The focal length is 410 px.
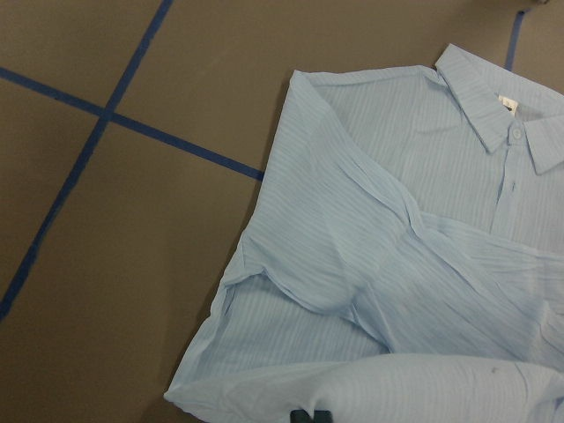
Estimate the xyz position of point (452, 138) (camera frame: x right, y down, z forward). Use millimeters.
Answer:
(193, -86, 466)

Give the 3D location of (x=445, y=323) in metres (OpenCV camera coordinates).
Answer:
(0.162, 0.109, 0.406)

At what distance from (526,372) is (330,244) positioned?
18.9cm

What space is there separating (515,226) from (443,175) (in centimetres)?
9.7

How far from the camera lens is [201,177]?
397mm

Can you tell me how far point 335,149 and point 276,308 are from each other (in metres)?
0.176

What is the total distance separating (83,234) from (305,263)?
0.203 metres

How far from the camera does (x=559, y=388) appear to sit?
31.8 centimetres

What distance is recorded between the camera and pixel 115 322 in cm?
35.0

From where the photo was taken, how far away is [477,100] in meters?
0.485

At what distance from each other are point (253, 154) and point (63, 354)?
0.801 ft

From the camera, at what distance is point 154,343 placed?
352 millimetres

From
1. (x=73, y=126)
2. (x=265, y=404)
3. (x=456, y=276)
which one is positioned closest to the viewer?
(x=265, y=404)

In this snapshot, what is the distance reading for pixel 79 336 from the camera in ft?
1.123

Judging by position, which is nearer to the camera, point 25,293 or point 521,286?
point 25,293

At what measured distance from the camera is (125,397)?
0.337 meters

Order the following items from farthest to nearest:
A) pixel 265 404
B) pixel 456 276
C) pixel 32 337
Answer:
pixel 456 276 > pixel 32 337 > pixel 265 404

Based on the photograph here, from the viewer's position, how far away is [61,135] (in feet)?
1.252

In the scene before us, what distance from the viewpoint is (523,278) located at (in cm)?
43.3

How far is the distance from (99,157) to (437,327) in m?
0.364

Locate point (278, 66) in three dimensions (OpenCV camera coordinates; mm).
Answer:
(-4, -160, 445)

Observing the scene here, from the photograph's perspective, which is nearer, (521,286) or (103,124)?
(103,124)
